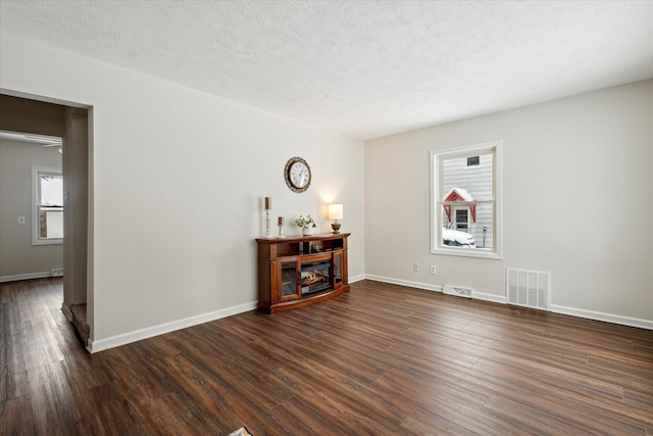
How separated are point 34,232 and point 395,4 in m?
7.46

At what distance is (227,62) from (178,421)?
9.34 ft

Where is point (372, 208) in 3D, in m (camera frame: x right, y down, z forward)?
(0.86, -0.17, 5.65)

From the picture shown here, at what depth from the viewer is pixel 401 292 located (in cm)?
476

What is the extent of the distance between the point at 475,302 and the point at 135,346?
410cm

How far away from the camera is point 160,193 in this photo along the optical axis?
3172mm

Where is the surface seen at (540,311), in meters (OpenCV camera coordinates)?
(2.67, 1.17, 3.80)

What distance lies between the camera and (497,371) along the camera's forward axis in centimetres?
237

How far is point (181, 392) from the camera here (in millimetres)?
2111

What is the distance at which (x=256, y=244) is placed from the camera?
403 centimetres

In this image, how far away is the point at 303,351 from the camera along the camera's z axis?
2730 millimetres

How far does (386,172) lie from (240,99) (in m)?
2.81

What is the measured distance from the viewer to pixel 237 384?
221 cm

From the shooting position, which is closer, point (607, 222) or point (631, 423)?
point (631, 423)

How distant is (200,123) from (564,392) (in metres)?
4.06

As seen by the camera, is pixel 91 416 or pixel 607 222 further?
pixel 607 222

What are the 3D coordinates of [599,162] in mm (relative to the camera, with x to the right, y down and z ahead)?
(3126, -631, 3482)

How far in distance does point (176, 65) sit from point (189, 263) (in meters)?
2.02

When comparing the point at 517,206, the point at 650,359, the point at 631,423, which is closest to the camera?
the point at 631,423

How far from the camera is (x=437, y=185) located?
16.0 feet

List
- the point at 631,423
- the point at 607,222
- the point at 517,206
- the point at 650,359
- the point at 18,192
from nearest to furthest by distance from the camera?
the point at 631,423 < the point at 650,359 < the point at 607,222 < the point at 517,206 < the point at 18,192

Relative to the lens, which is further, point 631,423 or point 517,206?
point 517,206

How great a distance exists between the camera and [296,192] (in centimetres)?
456
